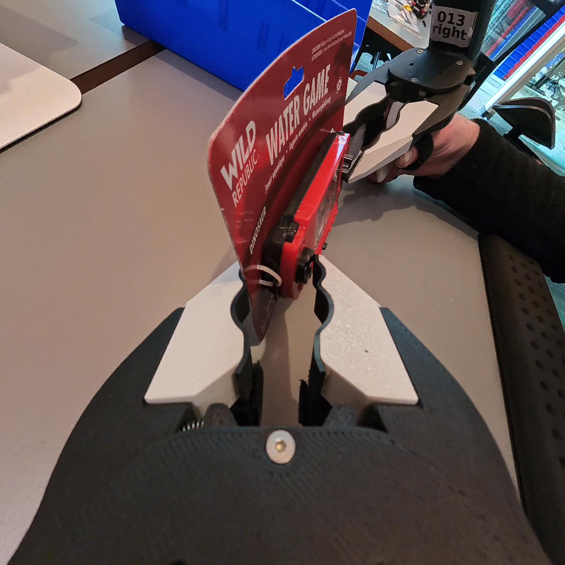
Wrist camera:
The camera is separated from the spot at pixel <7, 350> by 13.5 cm.
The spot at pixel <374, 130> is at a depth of 25.7 cm.
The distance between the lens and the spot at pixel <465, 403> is 6.1 cm.
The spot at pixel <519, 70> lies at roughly 279.0 cm from the camera.
